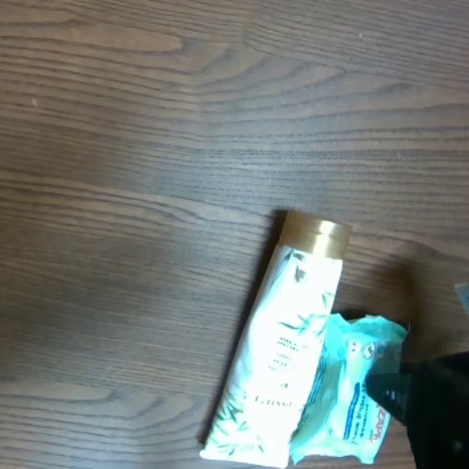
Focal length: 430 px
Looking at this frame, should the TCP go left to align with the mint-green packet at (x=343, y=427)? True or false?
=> false
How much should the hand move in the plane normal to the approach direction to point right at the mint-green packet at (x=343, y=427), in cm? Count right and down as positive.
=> [13.3, 21.0]
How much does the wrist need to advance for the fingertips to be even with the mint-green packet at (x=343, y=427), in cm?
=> 16.1
